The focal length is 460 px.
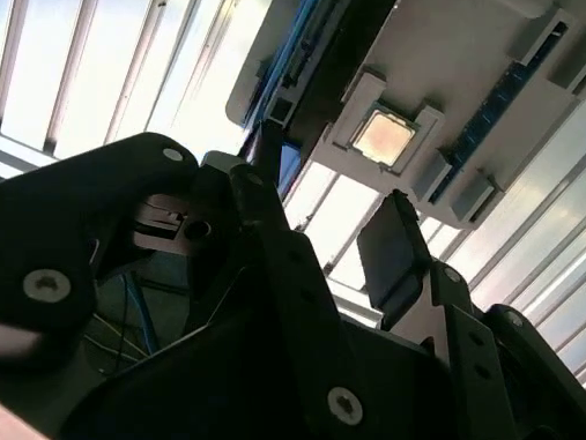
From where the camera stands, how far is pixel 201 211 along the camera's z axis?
10.7 centimetres

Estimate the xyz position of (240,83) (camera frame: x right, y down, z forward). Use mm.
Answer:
(-35, -93, 311)

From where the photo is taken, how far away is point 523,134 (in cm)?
32.0

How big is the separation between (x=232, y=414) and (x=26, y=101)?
0.338m

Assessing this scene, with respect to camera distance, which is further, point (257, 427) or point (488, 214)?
point (488, 214)

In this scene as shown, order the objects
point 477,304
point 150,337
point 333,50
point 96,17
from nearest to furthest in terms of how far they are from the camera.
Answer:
point 333,50 → point 96,17 → point 477,304 → point 150,337

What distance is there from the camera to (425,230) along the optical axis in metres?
0.372

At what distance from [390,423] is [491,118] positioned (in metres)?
0.264

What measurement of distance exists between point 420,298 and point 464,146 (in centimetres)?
22.2

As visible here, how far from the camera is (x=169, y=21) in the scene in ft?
0.975

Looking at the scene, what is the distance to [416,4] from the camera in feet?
0.910

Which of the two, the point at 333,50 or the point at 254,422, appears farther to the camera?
the point at 333,50

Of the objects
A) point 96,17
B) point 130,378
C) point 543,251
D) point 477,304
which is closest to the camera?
point 130,378

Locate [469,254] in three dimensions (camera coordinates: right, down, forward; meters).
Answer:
(0.149, 0.029, 0.384)

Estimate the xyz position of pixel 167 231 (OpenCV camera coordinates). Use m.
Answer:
(-0.029, 0.003, 0.106)

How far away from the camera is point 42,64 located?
0.313 meters

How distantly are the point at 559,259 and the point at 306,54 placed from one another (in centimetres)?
33.0

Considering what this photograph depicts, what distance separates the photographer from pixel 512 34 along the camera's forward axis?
28.5 cm

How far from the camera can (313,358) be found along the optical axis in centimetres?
7.2

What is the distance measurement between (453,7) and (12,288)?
0.292 m

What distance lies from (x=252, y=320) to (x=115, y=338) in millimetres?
1629

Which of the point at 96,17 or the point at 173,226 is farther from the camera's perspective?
the point at 96,17

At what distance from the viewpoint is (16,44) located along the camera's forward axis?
0.307 m
